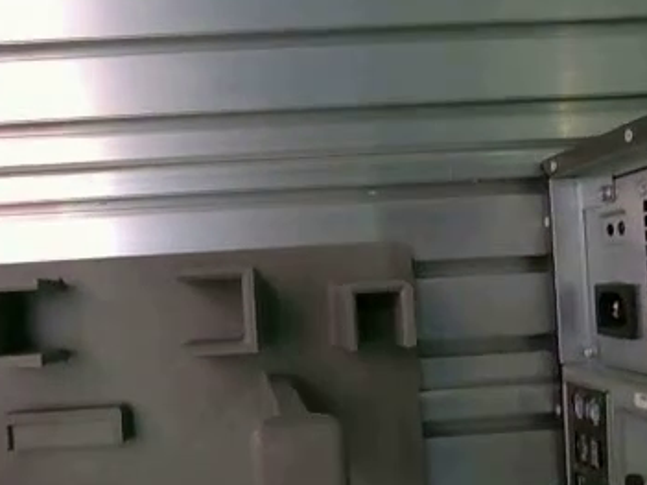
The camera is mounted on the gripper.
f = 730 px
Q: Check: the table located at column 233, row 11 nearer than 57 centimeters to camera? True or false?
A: True.
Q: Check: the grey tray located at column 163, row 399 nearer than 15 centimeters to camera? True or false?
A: False.
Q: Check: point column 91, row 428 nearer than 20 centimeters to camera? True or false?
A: False.
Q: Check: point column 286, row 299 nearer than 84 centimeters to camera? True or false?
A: True.
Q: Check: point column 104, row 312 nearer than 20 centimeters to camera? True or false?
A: False.
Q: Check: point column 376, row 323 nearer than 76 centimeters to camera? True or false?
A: True.
